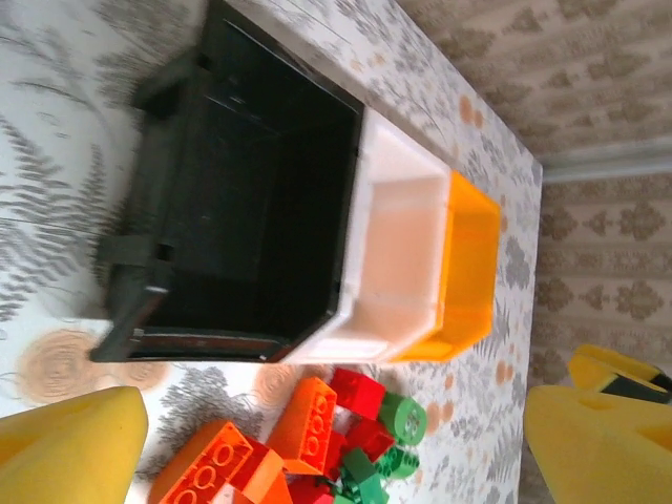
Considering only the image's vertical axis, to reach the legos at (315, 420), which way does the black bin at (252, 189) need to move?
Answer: Down.
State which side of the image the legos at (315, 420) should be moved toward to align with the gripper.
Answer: Right.
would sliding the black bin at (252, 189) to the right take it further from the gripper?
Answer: No.
